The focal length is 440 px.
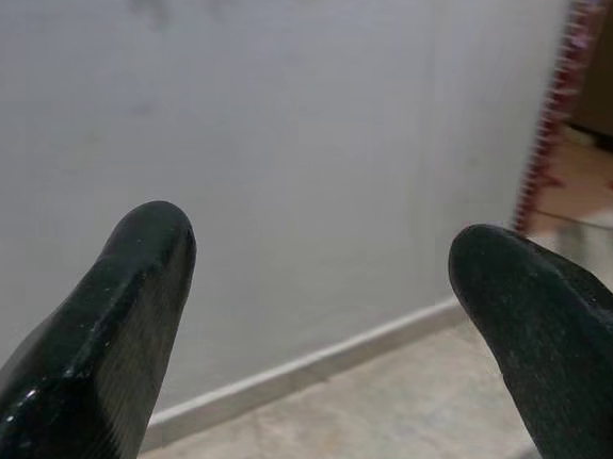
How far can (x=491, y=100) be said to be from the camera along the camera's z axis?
855mm

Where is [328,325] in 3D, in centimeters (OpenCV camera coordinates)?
(4.8, 21.1, 95.5)

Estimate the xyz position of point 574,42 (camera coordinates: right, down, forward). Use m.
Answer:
(0.527, -0.370, 0.846)

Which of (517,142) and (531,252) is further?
(517,142)

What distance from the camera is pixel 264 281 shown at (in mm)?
817

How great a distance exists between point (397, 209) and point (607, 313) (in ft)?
2.704

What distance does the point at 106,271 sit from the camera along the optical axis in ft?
0.233

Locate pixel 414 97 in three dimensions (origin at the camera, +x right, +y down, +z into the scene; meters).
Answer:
(0.194, -0.239, 0.781)

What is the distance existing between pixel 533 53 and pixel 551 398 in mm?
957

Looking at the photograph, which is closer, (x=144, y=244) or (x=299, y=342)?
(x=144, y=244)

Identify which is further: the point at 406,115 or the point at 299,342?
the point at 299,342

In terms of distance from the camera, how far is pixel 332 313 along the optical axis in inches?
37.09

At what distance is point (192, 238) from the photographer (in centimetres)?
10.1

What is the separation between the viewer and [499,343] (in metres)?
0.088

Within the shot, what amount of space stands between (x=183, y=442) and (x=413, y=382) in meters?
0.524

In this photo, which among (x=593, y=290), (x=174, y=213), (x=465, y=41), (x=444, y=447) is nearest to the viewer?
(x=593, y=290)

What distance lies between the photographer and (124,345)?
0.206 ft

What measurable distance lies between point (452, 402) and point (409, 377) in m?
0.105

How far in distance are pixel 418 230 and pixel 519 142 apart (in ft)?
0.966

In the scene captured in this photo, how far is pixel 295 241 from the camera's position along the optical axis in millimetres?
807

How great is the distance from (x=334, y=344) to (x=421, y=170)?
0.438 meters

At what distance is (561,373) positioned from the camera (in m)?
0.070

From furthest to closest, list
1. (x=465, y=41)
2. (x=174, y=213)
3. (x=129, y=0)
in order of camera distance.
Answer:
(x=465, y=41), (x=129, y=0), (x=174, y=213)
